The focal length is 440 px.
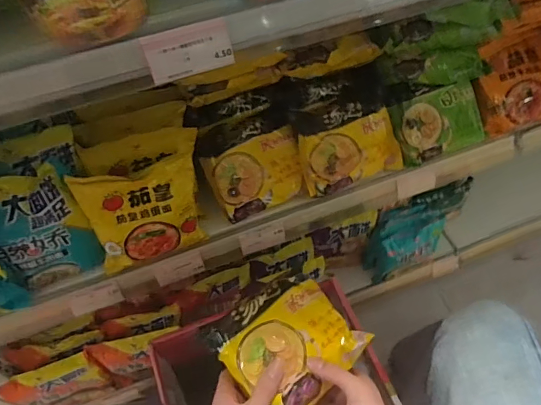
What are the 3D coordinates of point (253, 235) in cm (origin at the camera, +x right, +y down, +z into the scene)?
(-2.5, 4.9, 65.1)

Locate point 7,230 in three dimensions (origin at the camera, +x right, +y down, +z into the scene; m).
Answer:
(-0.313, 0.033, 0.519)

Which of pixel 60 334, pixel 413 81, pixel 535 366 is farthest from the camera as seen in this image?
pixel 60 334

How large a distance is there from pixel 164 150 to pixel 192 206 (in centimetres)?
8.2

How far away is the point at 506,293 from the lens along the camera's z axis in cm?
118.2

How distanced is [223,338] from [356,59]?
42.9cm

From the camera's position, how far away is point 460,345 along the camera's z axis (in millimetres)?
505

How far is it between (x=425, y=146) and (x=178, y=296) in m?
0.51

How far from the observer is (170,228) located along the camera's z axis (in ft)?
1.87

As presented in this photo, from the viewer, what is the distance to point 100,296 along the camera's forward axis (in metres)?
0.60

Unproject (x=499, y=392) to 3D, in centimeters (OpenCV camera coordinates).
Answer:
(24.1, 20.1, 45.9)

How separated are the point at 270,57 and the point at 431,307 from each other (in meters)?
0.88

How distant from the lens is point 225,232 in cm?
63.0

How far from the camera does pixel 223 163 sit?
601 millimetres

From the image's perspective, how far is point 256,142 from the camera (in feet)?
2.01

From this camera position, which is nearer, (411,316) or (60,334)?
(60,334)

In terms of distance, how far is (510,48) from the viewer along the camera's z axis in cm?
69.9

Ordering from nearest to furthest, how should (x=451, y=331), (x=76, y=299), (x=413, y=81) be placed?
(x=451, y=331) < (x=76, y=299) < (x=413, y=81)

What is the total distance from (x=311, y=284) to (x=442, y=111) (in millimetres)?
353

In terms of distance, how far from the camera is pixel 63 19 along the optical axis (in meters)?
0.31

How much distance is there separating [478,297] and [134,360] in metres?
0.90

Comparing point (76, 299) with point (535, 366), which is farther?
point (76, 299)

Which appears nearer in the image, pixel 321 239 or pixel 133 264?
pixel 133 264
